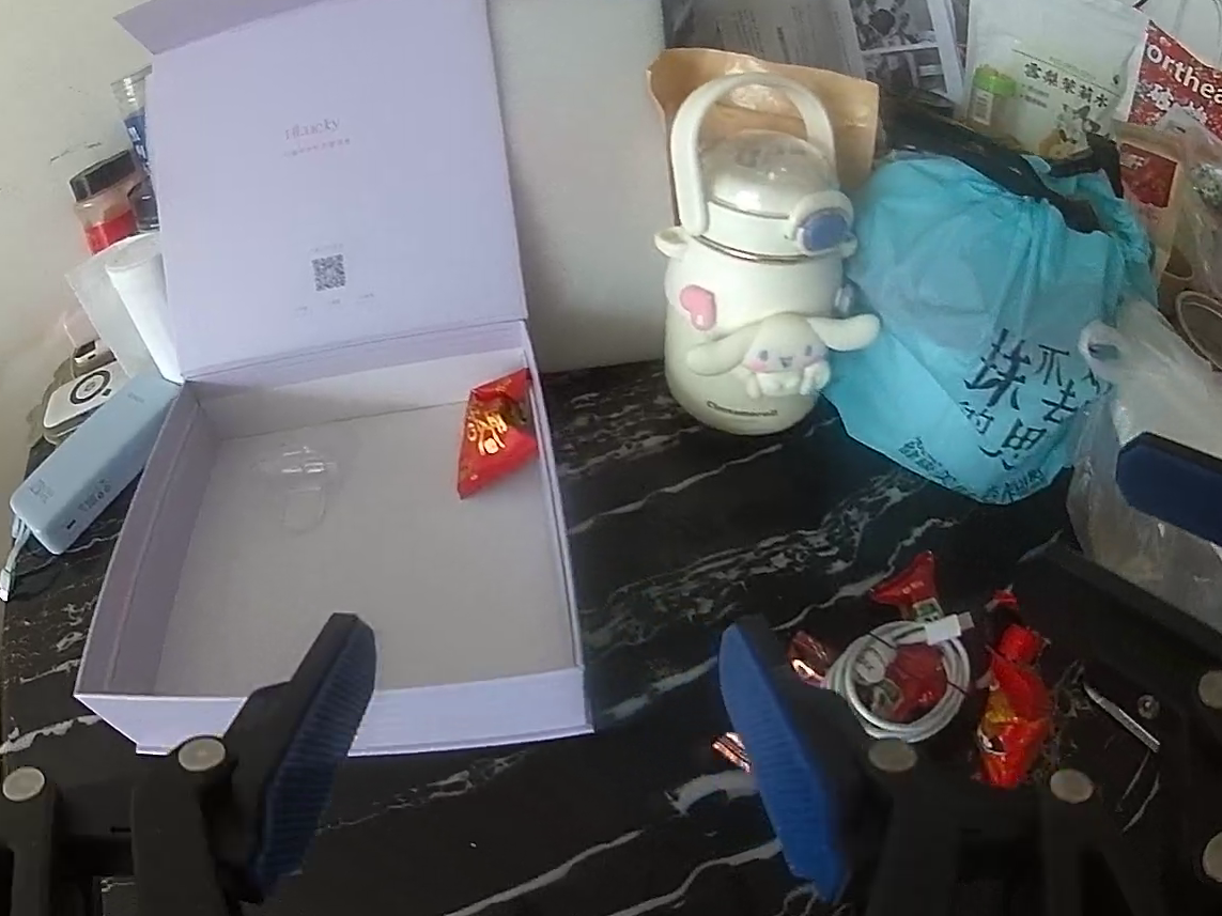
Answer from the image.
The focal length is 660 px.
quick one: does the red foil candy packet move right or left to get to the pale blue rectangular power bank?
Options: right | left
left
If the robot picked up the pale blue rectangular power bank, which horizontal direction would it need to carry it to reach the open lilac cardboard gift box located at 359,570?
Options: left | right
right
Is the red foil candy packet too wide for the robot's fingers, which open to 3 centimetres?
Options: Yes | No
Yes
